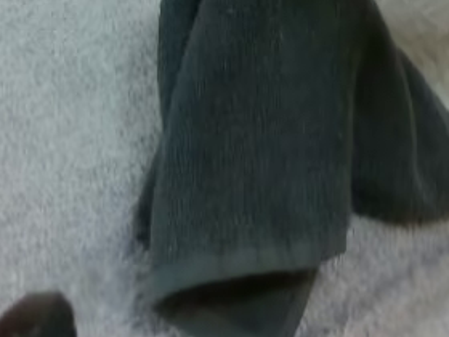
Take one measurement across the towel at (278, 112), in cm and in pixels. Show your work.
Real span ~ 14.5 cm
Endpoints: (139, 233), (382, 22)
Span in pixels = sqrt((382 - 139)**2 + (233 - 22)**2) = 322 px
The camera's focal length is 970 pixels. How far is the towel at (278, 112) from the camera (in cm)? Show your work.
Depth = focal length * real span / span in pixels = 970 * 14.5 / 322 = 43.7 cm
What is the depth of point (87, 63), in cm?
49.8
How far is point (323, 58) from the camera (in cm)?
40.3
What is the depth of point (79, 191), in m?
0.45
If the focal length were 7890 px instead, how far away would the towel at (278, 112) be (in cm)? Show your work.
Depth = focal length * real span / span in pixels = 7890 * 14.5 / 322 = 355.3 cm
